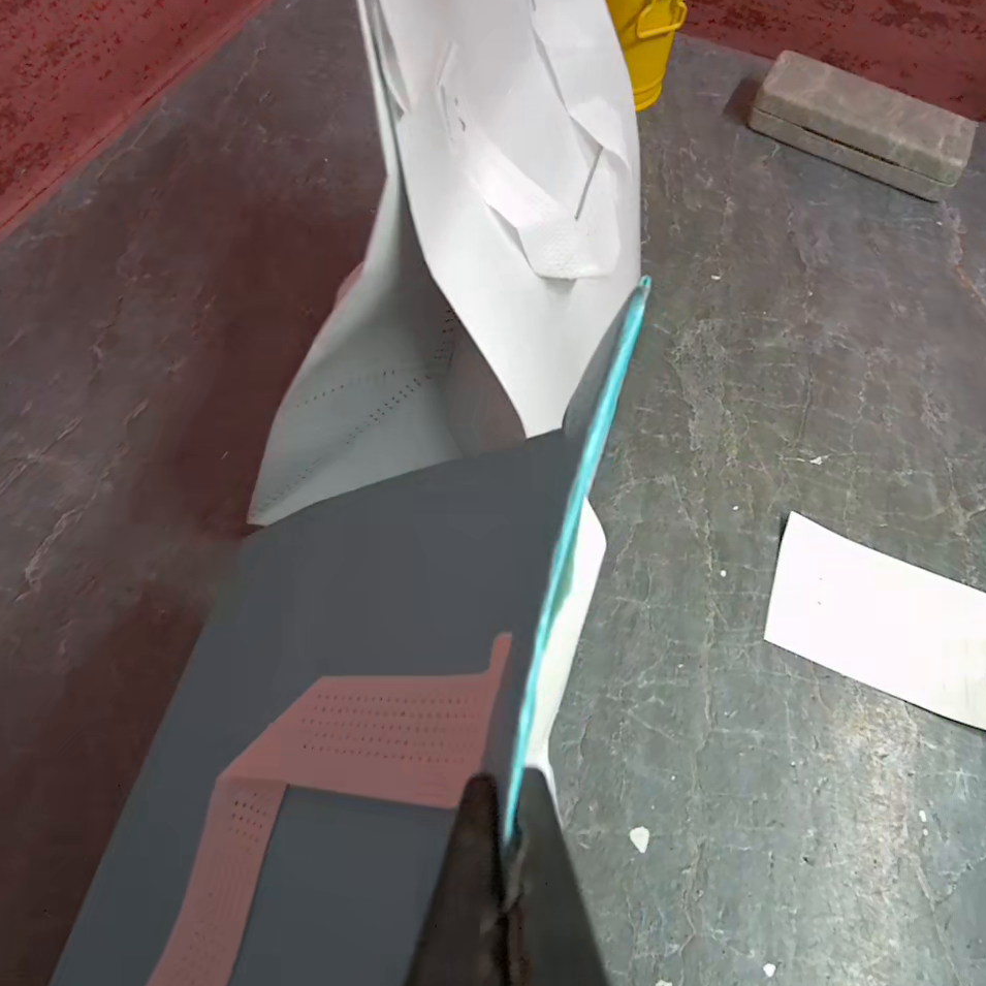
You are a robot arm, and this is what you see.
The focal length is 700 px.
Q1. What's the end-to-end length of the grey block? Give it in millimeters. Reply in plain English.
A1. 163 mm end to end.

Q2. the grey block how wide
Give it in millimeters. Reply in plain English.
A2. Roughly 72 mm.

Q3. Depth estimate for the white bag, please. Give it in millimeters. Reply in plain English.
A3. The white bag sits about 251 mm away.

